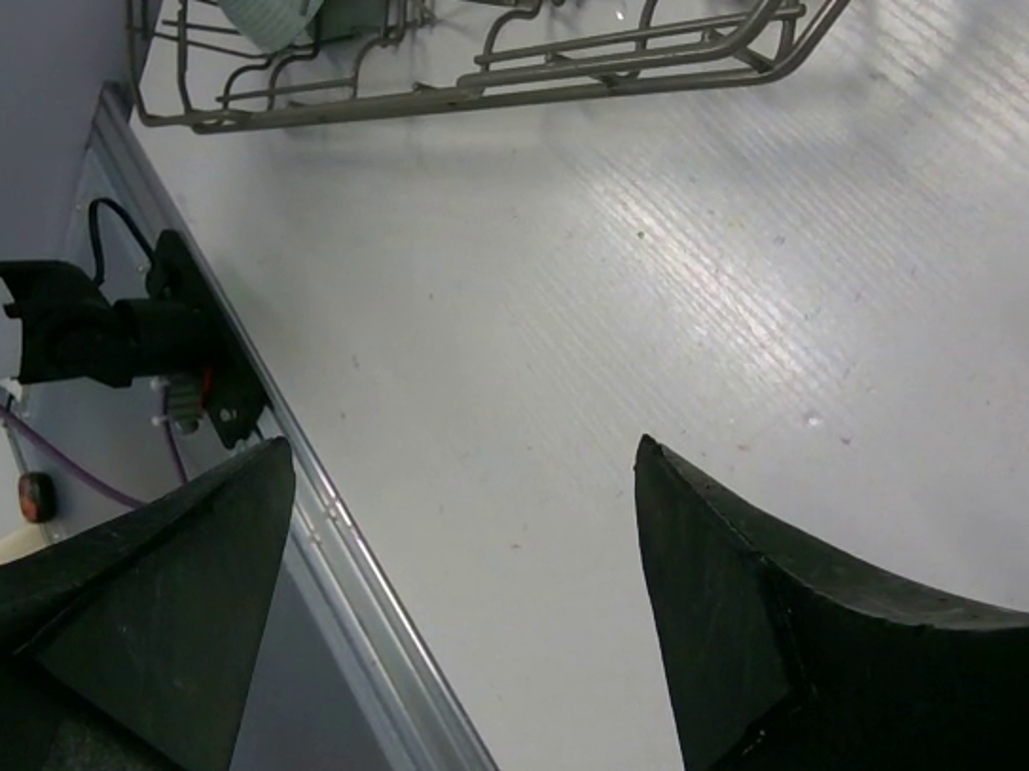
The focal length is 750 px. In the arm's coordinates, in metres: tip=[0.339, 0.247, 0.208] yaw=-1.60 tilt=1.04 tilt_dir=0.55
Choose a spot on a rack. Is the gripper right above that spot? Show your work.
Rack: at (415, 33)
Spot straight below the gripper: (819, 386)
Gap right in the picture ≈ -0.227 m
Gap up in the picture ≈ 0.188 m
Picture right, in the arm's axes = (cos(yaw), sin(yaw)) = (cos(-1.60), sin(-1.60)) = (-0.029, -1.000)
Picture up, in the arm's axes = (-sin(yaw), cos(yaw)) = (1.000, -0.029)
Move = gap right * picture right + gap up * picture up = -0.227 * (-0.029, -1.000) + 0.188 * (1.000, -0.029) = (0.195, 0.222) m
New position = tip + move = (0.339, 0.247) + (0.195, 0.222) = (0.534, 0.469) m
Distance to move = sqrt(0.195^2 + 0.222^2) = 0.295 m
Lined up (within 0.02 m)? 0.295 >= 0.02, so no
